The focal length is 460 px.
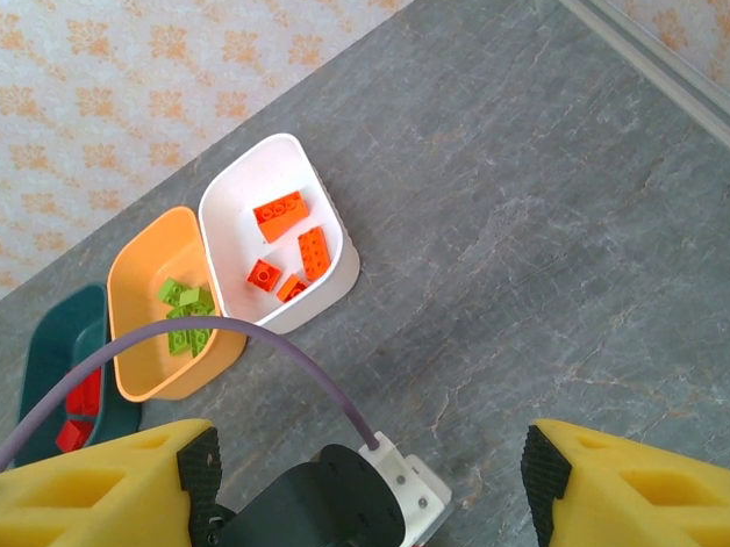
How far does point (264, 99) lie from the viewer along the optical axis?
71.7 cm

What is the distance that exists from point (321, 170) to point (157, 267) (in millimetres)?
285

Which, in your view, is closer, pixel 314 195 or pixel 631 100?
pixel 631 100

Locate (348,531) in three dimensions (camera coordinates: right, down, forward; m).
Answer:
(-0.007, 0.104, 0.182)

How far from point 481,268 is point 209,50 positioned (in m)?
0.492

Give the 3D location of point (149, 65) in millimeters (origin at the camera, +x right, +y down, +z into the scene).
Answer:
(-300, -289, 625)

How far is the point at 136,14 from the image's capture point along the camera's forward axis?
1.877 ft

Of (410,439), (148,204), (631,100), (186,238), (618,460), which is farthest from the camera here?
(148,204)

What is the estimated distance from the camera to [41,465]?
70 millimetres

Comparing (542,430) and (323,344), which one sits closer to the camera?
(542,430)

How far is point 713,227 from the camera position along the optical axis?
36.6 cm

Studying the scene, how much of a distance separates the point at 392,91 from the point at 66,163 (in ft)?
1.699

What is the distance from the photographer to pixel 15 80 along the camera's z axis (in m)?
0.592

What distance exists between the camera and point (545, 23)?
0.529 meters

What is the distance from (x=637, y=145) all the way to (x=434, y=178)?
202 mm

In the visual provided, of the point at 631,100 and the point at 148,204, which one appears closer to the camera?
the point at 631,100

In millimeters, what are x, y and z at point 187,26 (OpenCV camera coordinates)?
(-237, -331, 600)

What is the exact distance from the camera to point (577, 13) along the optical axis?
0.515m

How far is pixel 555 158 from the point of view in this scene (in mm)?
455

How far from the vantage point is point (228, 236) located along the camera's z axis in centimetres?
60.5

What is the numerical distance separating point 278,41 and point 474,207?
15.70 inches

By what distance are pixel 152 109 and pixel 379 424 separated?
567 mm

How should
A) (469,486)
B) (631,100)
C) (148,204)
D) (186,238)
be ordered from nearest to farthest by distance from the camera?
(469,486), (631,100), (186,238), (148,204)
